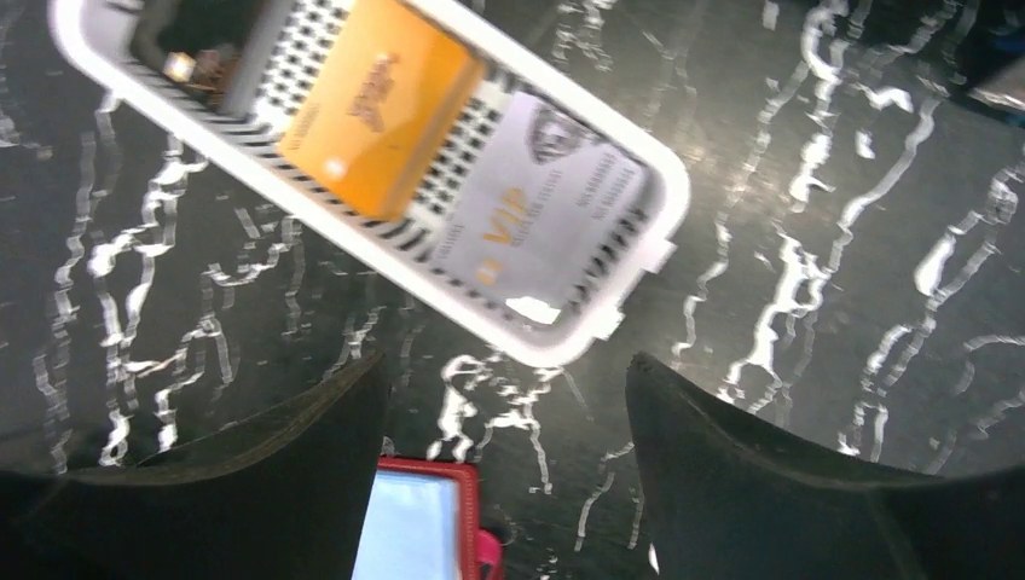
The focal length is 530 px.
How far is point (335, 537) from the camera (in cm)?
10.2
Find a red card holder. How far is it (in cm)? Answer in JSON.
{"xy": [457, 471], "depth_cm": 29.0}
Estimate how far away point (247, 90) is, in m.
0.25
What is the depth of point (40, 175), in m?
0.29
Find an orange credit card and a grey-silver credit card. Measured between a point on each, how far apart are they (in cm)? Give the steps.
Orange credit card: pixel (400, 77), depth ~ 22.5 cm
Grey-silver credit card: pixel (552, 186), depth ~ 22.7 cm
Difference in the image plane ~ 8.1 cm
Depth difference = 22.7 - 22.5 = 0.2 cm
Distance = sqrt(difference in the image plane**2 + depth difference**2) = sqrt(8.1**2 + 0.2**2) = 8.1 cm
